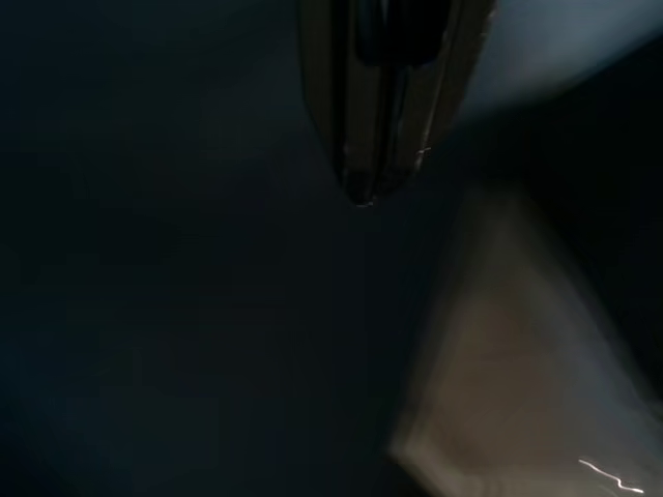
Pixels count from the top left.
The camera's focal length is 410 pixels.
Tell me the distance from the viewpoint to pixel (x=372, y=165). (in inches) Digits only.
3.5
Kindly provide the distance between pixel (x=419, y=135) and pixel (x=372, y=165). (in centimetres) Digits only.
1.2
